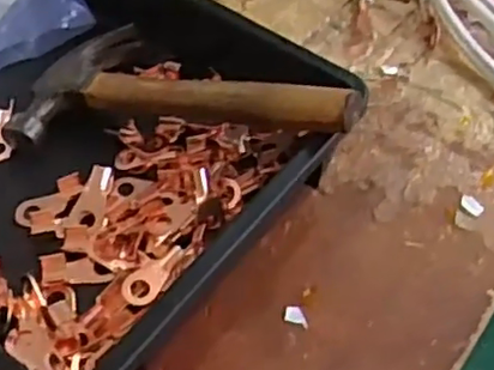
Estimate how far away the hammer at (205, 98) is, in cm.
45.1
